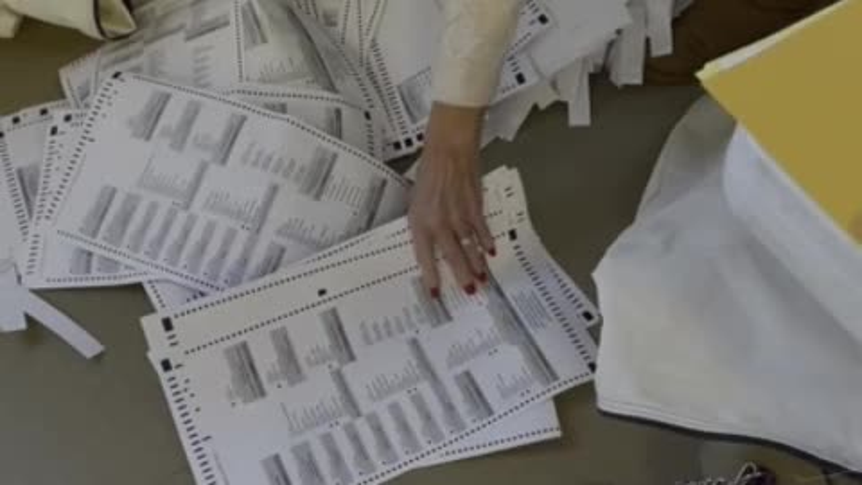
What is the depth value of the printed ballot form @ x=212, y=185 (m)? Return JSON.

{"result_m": 1.95}

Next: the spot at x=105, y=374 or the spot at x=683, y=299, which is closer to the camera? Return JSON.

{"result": "spot at x=683, y=299"}

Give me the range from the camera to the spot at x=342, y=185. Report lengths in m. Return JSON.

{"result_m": 1.95}

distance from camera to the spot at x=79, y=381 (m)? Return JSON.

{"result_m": 1.89}

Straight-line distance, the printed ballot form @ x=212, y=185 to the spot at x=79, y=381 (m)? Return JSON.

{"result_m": 0.25}

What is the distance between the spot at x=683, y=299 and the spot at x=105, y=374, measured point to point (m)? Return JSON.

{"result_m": 0.66}

